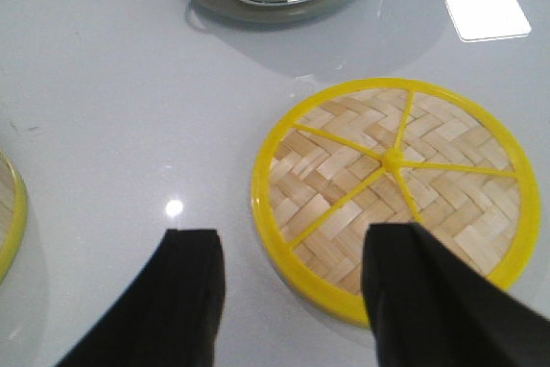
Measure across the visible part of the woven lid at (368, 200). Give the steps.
True span ≈ 21.9 cm
Edge pixels: (259, 230), (525, 157)
Span in the image = sqrt((525 - 259)^2 + (230 - 157)^2) = 276 px
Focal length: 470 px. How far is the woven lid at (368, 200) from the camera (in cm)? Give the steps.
Distance from the camera = focal length * true span / span in the image = 470 * 21.9 / 276 = 37.3 cm
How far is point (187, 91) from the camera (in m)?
0.478
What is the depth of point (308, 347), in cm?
32.7
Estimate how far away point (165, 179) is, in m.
0.418
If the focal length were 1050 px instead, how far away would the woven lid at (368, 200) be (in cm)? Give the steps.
Distance from the camera = focal length * true span / span in the image = 1050 * 21.9 / 276 = 83.3 cm
